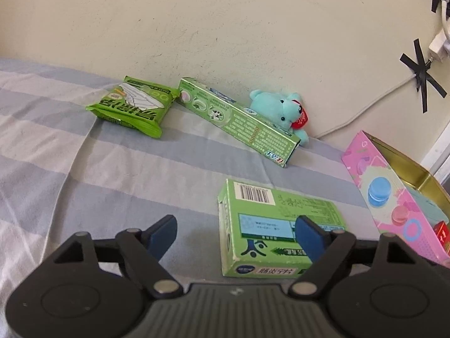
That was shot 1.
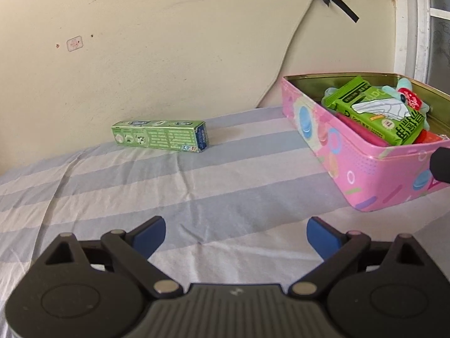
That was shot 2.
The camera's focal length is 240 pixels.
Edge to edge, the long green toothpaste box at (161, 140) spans 4.6 cm.
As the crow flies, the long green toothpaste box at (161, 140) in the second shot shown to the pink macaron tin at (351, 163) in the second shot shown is 27.5 cm.
